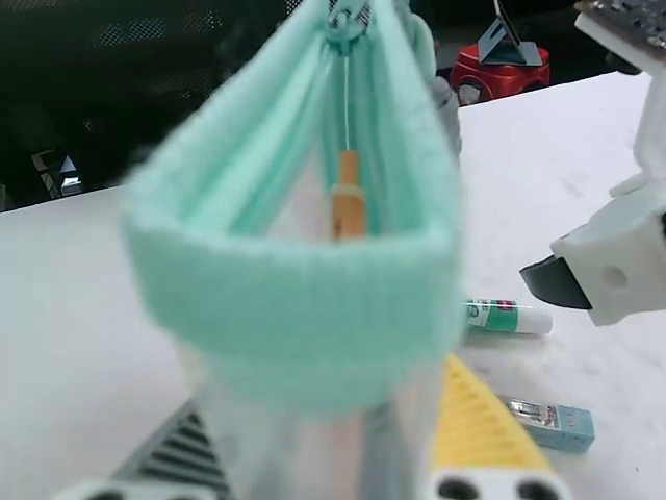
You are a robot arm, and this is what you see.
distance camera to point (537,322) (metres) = 0.333
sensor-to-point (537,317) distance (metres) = 0.334
